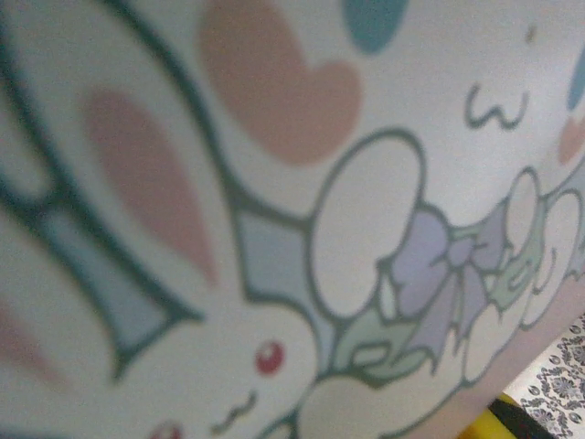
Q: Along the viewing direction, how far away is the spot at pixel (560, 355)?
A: About 56.5 centimeters
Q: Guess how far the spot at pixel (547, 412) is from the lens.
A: About 54.0 centimeters
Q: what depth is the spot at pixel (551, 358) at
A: About 56.8 centimeters
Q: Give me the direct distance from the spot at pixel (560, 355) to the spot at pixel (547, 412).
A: About 8.9 centimeters
